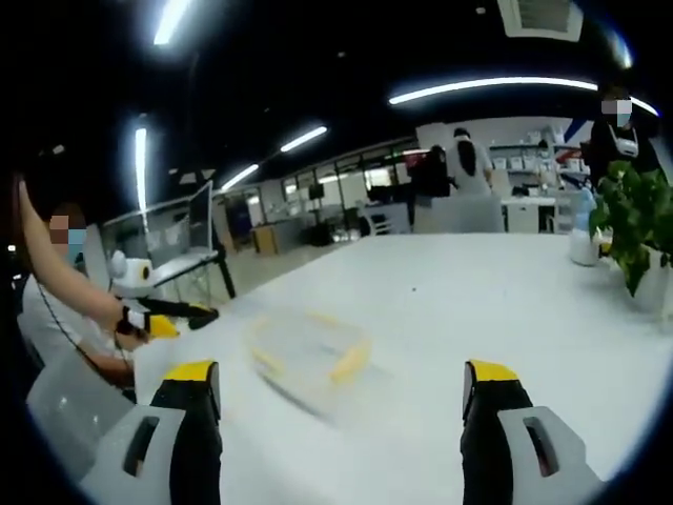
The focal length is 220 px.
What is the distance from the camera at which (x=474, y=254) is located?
0.636m

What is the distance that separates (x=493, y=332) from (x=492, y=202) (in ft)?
3.633

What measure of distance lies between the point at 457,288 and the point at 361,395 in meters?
0.334

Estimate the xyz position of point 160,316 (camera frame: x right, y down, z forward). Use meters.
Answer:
(-0.241, 0.076, 0.219)

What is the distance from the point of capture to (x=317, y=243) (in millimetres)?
4973

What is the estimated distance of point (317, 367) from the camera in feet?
1.004

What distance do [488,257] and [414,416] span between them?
571 mm

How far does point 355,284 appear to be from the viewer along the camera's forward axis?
0.602 m

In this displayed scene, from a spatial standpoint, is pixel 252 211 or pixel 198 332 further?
pixel 252 211

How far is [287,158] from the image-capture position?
5255 millimetres

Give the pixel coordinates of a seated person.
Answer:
(63, 315)

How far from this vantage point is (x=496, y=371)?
0.075 metres

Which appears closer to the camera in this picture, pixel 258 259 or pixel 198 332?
pixel 198 332

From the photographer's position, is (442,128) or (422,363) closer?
(422,363)

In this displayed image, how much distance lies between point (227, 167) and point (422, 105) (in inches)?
188.12

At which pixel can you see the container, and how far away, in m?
(305, 358), 0.334 m

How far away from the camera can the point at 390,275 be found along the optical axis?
0.620 meters

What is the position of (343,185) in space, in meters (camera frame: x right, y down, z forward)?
(0.078, -1.834, 5.345)

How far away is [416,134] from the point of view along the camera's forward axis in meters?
4.451
